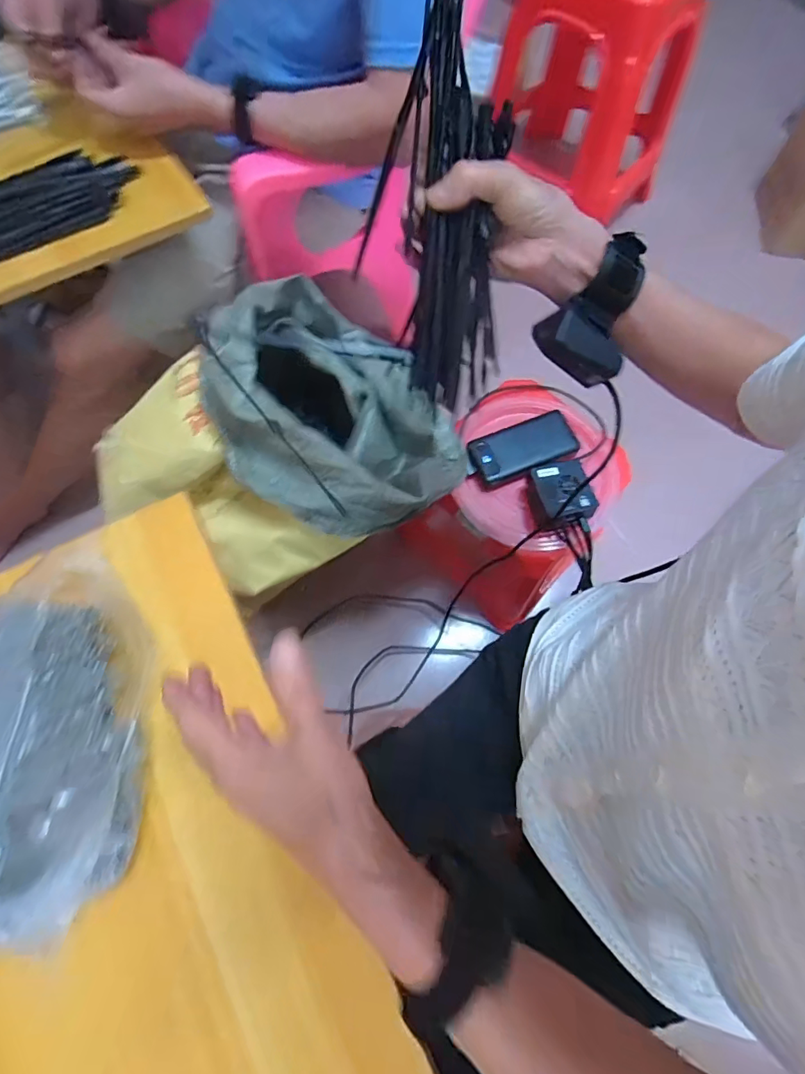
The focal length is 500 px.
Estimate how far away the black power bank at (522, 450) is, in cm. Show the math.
Opposite edges: (472, 471), (573, 431)
Real span ≈ 15.6 cm
Span in pixels = √((573 − 472)² + (471 − 431)²) = 109 px
Depth = focal length × real span ÷ span in pixels = 500 × 15.6 ÷ 109 = 71.6 cm
